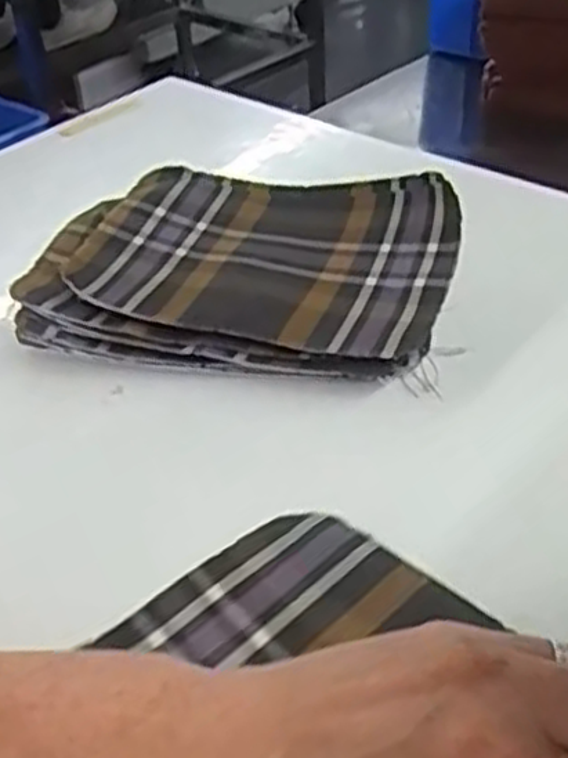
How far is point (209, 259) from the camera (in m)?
0.487
